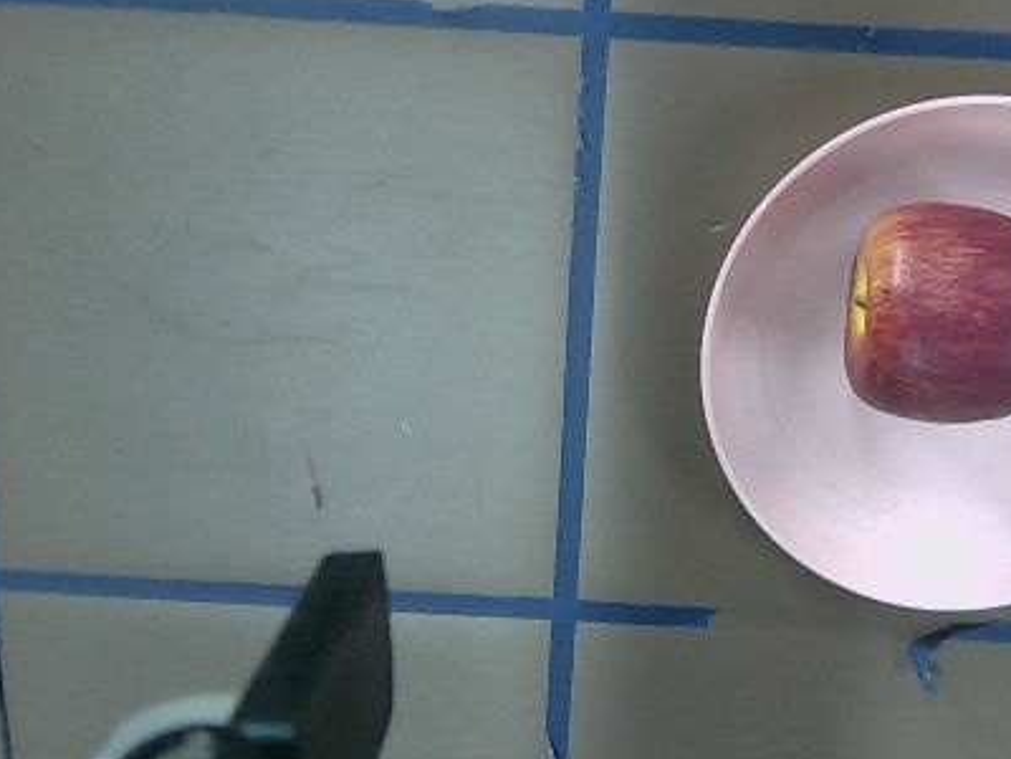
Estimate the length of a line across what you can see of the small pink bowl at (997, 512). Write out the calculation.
True size ≈ 19.6 cm
Opposite edges: (968, 97), (968, 608)
Size in pixels = 608 − 97 = 511 px
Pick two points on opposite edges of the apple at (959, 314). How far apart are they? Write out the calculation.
True size ≈ 7.0 cm
Opposite edges: (948, 421), (971, 209)
Size in pixels = √((971 − 948)² + (421 − 209)²) = 213 px
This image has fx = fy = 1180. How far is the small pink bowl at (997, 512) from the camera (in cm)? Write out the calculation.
Distance from the camera = focal length × true size / size in pixels = 1180 × 19.6 / 511 = 45.3 cm
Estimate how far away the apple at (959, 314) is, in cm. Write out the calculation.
Distance from the camera = focal length × true size / size in pixels = 1180 × 7.0 / 213 = 38.8 cm
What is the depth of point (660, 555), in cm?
48.1
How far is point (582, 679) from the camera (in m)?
0.495
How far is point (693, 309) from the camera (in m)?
0.456
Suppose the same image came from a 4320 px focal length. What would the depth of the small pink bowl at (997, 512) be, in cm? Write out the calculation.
Distance from the camera = focal length × true size / size in pixels = 4320 × 19.6 / 511 = 165.7 cm
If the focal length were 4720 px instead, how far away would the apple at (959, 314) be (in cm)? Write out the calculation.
Distance from the camera = focal length × true size / size in pixels = 4720 × 7.0 / 213 = 155.1 cm
